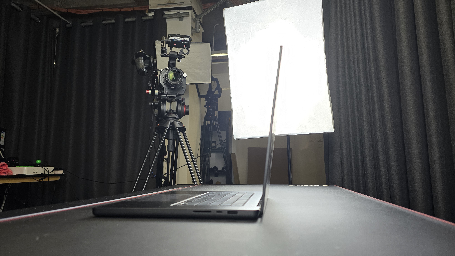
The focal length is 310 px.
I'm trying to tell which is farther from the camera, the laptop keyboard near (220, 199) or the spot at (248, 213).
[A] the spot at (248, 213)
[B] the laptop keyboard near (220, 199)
B
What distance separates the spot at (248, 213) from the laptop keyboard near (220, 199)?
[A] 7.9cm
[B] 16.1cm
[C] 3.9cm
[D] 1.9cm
A
